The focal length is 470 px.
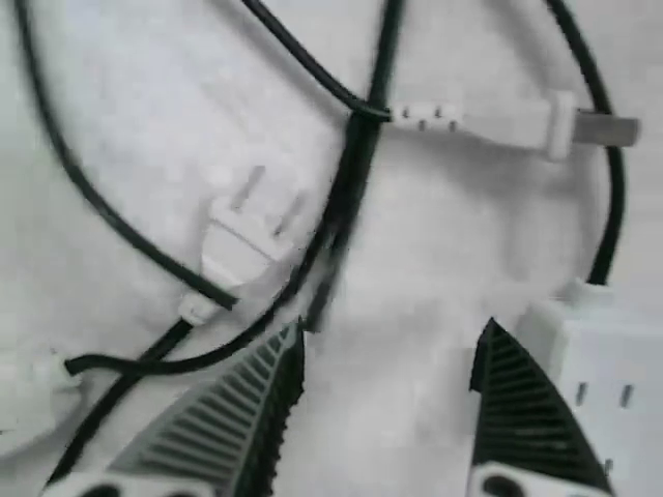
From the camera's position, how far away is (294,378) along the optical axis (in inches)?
4.49

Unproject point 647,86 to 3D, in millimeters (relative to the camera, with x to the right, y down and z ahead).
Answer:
(77, -40, 114)

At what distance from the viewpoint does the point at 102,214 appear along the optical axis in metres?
0.13

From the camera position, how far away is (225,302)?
0.13m

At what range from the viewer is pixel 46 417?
0.455ft

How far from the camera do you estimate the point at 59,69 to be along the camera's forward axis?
0.12m

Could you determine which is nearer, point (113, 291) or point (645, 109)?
point (645, 109)

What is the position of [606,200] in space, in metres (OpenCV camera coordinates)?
(0.071, -0.013, 0.122)

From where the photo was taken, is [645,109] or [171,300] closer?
[645,109]

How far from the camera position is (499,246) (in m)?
0.13

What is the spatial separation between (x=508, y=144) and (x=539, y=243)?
1.34 inches

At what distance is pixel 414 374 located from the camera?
0.14 m

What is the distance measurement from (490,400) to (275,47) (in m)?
0.10

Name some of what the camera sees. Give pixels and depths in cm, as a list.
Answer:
- outlet socket [611, 362]: 11.3 cm

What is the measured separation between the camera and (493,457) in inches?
3.41

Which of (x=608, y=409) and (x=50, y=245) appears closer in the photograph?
(x=608, y=409)

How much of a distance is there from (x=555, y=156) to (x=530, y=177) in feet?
0.06

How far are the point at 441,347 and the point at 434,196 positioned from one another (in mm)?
45
